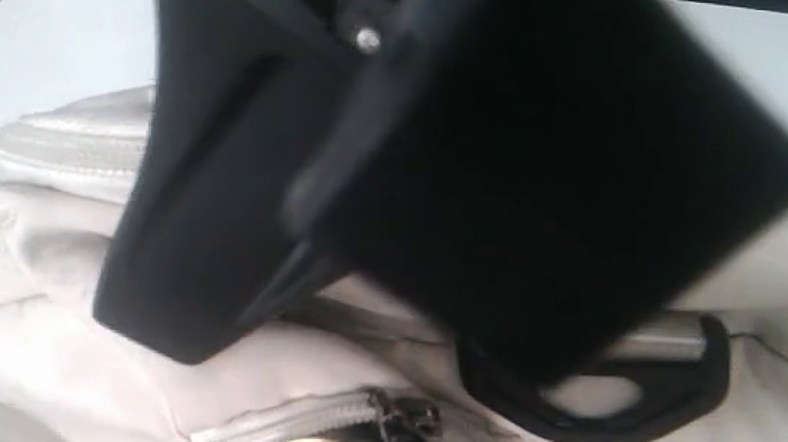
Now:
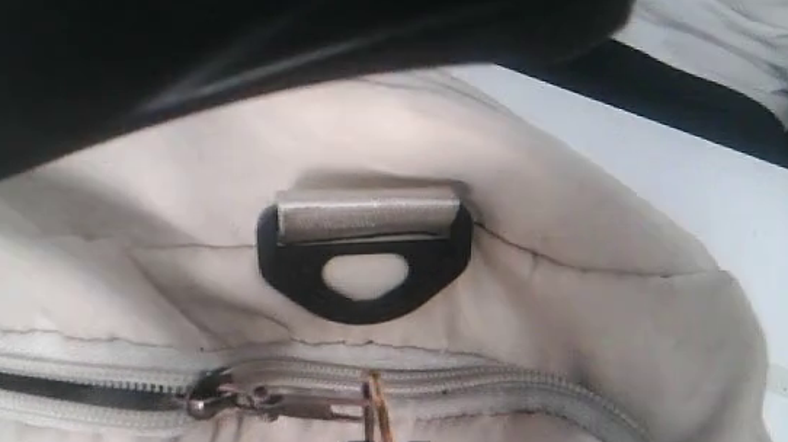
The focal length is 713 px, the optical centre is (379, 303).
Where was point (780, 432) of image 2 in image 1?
out of view
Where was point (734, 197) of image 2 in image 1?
out of view
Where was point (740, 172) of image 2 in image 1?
out of view
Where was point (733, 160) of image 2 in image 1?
out of view
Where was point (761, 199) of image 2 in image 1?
out of view
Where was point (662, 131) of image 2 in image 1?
out of view
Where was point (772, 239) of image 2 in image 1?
out of view
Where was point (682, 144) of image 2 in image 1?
out of view
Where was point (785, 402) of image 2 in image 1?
out of view
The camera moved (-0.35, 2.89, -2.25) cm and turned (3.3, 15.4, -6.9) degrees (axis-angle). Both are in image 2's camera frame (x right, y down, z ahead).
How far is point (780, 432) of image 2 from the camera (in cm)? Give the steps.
In image 1: out of view, so can't triangulate
Depth by eye ≈ 37.0 cm
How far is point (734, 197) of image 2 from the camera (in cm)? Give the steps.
In image 1: out of view, so can't triangulate
Depth by eye ≈ 49.5 cm
